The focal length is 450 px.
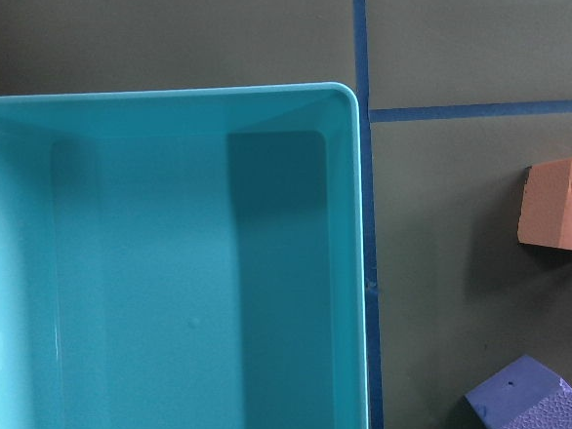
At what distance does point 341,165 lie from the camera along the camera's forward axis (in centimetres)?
31.2

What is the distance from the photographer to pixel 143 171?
1.201 ft

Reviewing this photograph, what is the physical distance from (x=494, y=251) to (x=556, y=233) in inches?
2.35

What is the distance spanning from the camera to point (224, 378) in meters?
0.369

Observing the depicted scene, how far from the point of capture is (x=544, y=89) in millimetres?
362

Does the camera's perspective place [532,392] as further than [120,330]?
No

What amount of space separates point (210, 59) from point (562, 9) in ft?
0.928

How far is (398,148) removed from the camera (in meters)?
0.365

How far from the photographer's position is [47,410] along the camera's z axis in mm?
362

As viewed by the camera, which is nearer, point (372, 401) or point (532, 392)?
point (532, 392)

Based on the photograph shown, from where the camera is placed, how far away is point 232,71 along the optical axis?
36.5cm

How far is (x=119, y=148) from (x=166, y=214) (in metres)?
0.065

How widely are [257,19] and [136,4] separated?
98 mm

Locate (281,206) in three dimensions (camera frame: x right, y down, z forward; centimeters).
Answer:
(-0.4, -0.7, 36.5)

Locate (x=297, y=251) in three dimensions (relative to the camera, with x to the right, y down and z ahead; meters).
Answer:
(0.009, 0.030, 0.366)

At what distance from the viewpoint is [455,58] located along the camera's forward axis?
0.363 meters

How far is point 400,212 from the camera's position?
0.366 meters

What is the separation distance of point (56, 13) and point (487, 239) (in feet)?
1.289

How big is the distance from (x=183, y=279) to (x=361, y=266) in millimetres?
166

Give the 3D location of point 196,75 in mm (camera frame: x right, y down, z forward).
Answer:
(-72, -112, 366)
